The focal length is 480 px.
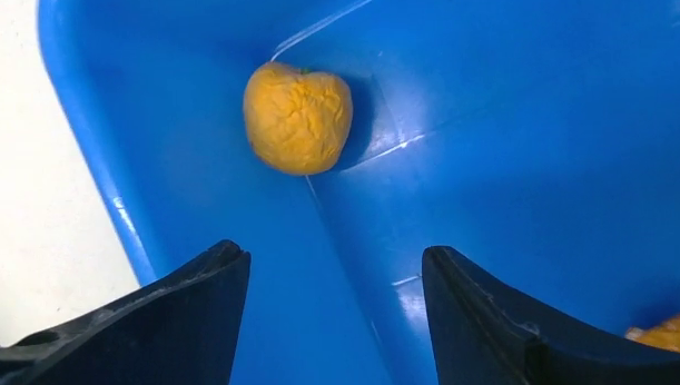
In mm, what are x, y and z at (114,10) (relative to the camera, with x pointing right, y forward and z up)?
(-93, 197, 75)

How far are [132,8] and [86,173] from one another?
18.0 centimetres

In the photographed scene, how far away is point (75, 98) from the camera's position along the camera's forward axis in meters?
0.186

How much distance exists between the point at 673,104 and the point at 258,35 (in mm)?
221

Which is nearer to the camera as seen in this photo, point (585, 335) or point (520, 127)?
point (585, 335)

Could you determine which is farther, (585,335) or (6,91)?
(6,91)

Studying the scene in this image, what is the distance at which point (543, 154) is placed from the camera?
0.832 ft

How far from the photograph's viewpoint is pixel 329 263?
286mm

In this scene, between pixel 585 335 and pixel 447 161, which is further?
pixel 447 161

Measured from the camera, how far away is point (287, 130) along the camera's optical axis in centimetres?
23.7

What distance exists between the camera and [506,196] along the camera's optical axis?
0.262 meters

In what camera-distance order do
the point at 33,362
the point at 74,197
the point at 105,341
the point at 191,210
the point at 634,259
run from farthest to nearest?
the point at 74,197
the point at 634,259
the point at 191,210
the point at 105,341
the point at 33,362

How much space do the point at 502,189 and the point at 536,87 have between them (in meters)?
0.057

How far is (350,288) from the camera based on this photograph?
0.962 feet

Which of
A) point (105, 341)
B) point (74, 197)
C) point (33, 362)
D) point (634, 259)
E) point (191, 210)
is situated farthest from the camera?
point (74, 197)

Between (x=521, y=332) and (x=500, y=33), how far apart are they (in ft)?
0.695

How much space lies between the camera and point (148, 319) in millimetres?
84

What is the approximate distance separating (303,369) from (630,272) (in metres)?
0.175

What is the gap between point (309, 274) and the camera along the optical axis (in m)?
0.265

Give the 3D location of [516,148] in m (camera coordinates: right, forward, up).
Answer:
(0.095, 0.257, 0.024)

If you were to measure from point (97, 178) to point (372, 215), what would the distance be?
5.96 inches

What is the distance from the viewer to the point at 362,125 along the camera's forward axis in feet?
0.918

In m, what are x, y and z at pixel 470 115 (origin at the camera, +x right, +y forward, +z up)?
(0.071, 0.262, 0.042)
